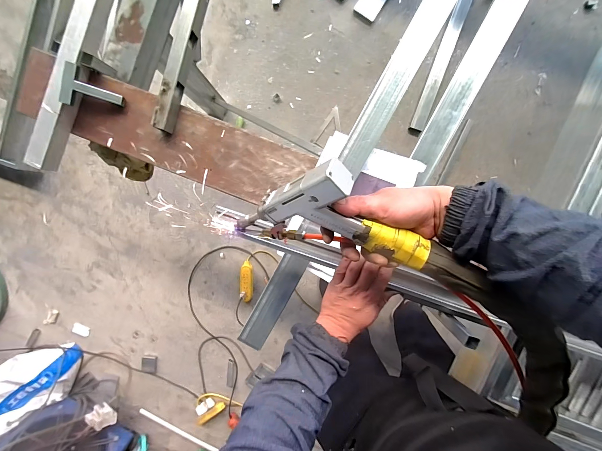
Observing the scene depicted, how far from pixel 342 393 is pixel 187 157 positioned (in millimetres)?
616

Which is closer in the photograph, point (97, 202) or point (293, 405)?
point (293, 405)

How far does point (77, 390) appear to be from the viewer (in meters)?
1.321

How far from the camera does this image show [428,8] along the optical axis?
0.549 m

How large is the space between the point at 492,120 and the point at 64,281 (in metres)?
2.189

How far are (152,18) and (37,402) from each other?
1.580 m

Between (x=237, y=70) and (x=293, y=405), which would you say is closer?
(x=293, y=405)

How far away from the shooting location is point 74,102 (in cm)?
58.7

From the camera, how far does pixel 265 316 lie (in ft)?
2.005

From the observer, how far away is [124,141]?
0.607 meters

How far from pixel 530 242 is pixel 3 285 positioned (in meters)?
2.005

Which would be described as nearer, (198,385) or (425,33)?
(425,33)

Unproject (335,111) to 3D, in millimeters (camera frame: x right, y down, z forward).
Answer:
(155, -522, 1229)

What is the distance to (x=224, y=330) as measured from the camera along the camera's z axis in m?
1.311

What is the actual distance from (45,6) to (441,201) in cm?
174.2

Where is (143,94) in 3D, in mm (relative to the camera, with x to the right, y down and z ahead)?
(-351, -292, 599)

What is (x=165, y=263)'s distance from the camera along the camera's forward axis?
1.307 metres

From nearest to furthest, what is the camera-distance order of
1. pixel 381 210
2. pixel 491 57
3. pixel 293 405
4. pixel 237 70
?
pixel 381 210, pixel 293 405, pixel 491 57, pixel 237 70

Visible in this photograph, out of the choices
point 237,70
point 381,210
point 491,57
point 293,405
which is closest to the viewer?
point 381,210

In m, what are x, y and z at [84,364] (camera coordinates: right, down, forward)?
(-1.063, 0.685, 1.319)

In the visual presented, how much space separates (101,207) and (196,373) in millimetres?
923

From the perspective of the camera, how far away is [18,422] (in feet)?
3.629

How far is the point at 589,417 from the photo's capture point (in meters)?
0.559
